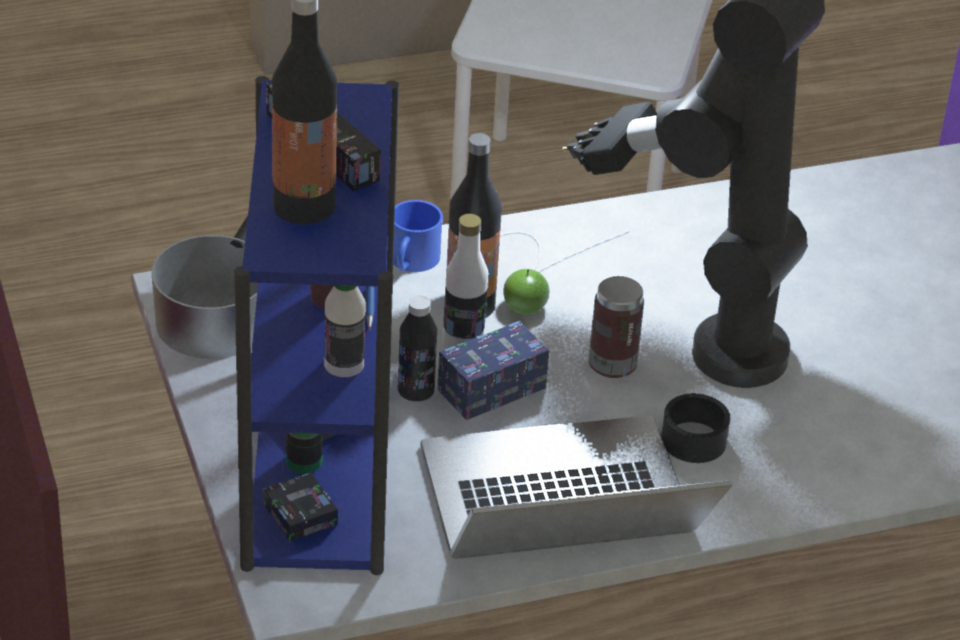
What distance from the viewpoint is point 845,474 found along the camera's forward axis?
3424 millimetres

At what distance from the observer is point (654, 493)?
310.6 centimetres

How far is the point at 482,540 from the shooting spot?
3.195 metres

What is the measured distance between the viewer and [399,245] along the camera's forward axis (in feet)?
12.139

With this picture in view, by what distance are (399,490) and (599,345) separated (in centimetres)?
37.9

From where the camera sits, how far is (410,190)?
5016 millimetres

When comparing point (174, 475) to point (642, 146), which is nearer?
point (642, 146)

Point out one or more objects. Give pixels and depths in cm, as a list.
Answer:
- marker (369, 305): 323.6 cm

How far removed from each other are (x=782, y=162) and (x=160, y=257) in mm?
908

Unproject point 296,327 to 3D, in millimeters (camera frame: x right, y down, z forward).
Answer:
(-238, 10, 3213)

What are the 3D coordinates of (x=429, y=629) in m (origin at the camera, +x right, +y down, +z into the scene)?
(-0.083, 0.512, 4.089)

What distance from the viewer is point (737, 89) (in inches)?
129.06

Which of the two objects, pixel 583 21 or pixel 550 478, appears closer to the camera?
pixel 550 478

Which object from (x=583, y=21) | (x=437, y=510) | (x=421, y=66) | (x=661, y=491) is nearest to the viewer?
(x=661, y=491)

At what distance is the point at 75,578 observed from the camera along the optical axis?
4.140 metres

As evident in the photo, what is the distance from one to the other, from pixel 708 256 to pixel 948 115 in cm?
135.1

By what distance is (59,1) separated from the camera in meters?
5.491

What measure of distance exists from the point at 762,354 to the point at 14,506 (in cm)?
108.0
